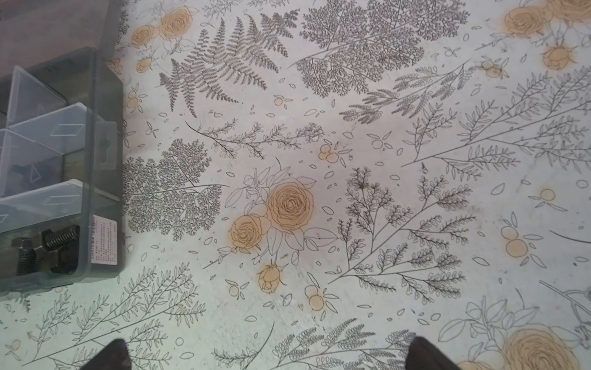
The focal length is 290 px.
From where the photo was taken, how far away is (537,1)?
0.858 feet

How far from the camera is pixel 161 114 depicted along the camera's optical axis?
0.911 feet

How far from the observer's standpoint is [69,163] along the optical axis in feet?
0.89

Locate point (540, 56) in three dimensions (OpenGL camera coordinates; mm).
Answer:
(190, 93, -246)

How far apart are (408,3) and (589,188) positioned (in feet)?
0.64

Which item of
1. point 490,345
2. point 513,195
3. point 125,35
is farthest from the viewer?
point 125,35

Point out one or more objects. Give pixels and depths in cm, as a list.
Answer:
- floral table cover [439, 143]: 23.4 cm

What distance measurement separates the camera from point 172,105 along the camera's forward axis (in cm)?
27.9

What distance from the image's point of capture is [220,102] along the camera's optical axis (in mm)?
273

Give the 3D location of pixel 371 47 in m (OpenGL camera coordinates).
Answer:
(0.067, 0.116, -0.269)

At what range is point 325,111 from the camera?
256 millimetres

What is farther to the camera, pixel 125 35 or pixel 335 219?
pixel 125 35

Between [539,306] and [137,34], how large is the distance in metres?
0.43

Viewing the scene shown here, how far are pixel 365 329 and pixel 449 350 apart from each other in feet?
0.17

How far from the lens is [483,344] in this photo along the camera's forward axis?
19.1cm

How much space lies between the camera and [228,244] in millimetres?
230

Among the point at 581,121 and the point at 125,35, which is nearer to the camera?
the point at 581,121

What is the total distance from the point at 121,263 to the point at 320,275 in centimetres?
17.0
